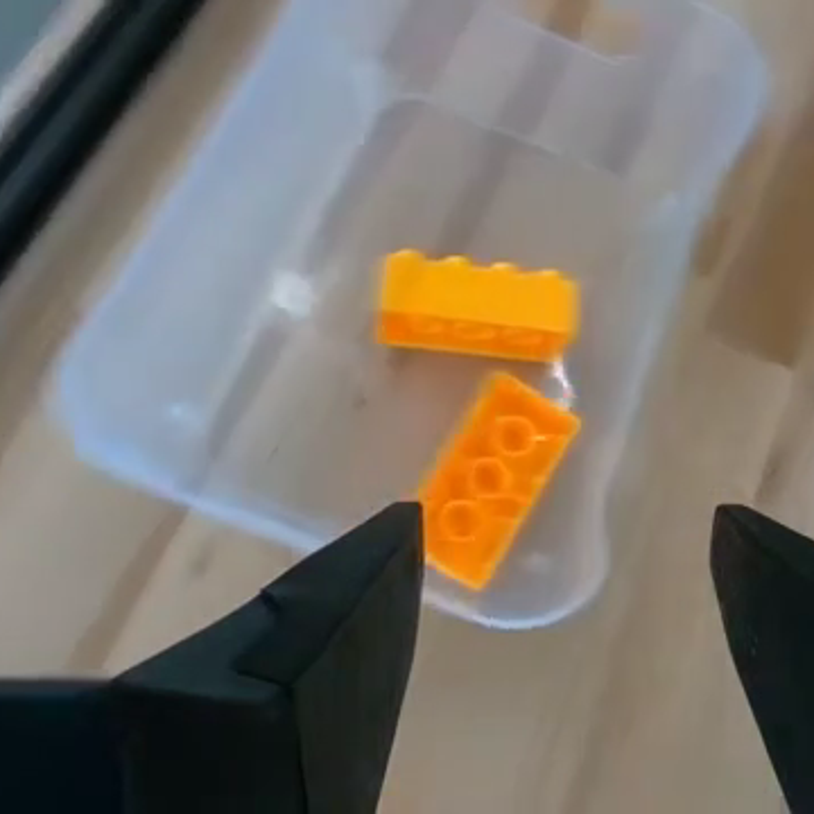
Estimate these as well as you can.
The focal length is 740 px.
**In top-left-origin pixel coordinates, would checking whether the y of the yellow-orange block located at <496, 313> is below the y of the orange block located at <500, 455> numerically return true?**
yes

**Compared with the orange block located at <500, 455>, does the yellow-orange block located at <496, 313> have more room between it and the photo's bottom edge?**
yes

